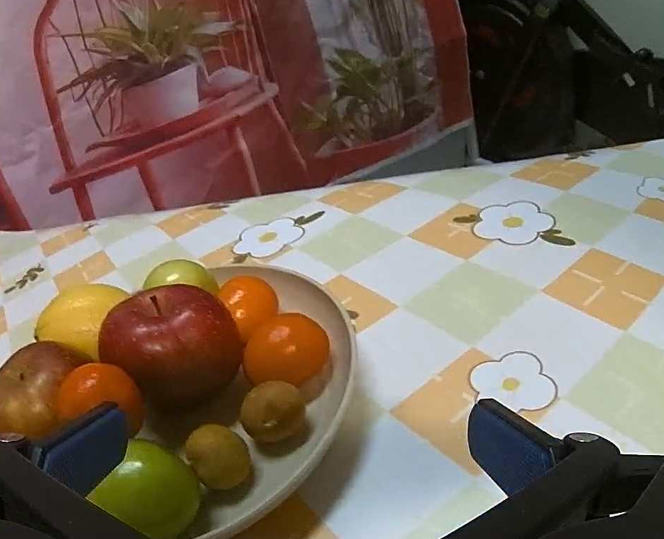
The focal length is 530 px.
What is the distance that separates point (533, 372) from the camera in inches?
9.09

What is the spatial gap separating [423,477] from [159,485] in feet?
0.341

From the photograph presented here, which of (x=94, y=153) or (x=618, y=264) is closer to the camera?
(x=618, y=264)

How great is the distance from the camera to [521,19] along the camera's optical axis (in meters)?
1.067

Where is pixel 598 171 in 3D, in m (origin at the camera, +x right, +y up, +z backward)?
(0.209, 0.077, -0.371)

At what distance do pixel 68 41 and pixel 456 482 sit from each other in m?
0.859

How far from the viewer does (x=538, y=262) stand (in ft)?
0.972

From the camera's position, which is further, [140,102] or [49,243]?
[140,102]

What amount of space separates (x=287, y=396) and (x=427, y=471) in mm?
68

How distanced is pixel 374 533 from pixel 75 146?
2.750 feet

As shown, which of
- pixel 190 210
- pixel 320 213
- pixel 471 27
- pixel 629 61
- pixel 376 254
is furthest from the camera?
pixel 471 27

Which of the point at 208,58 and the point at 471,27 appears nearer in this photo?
the point at 208,58

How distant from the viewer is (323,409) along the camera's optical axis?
23.5cm

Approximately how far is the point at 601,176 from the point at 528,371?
212 mm

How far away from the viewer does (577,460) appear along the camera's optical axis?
3.19 inches

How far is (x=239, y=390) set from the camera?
10.23 inches

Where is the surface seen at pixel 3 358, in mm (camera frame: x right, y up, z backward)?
(-252, -68, -345)

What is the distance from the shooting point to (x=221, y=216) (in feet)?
1.497

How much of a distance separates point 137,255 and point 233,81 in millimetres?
600

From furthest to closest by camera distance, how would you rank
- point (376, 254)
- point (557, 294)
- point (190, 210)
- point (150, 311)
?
point (190, 210) → point (376, 254) → point (557, 294) → point (150, 311)

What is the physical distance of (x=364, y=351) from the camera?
273 millimetres

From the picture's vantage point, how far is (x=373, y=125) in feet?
3.697

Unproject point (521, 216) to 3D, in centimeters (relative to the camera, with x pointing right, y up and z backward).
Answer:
(12.9, 3.6, -34.2)
